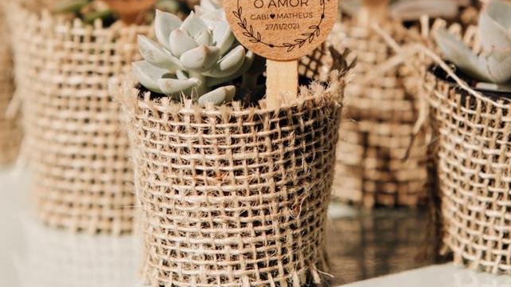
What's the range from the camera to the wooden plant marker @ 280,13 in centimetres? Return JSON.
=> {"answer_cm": 47.3}
